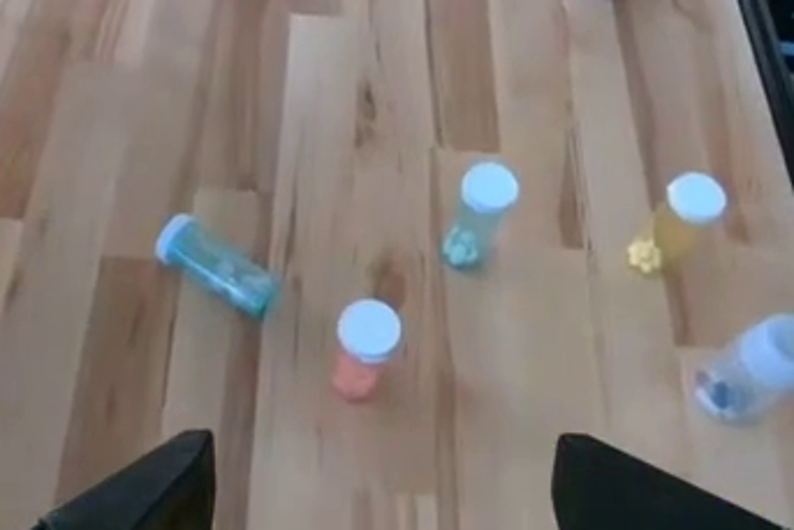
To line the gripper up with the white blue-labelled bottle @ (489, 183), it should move 6.5 centimeters right and 0.2 centimeters up.
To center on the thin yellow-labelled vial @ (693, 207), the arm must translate right.
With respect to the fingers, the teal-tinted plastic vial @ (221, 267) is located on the left.
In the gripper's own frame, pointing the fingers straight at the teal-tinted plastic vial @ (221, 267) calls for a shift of 6.7 centimeters left and 4.0 centimeters down.
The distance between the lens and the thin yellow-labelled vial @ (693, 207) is 37.1 centimeters.
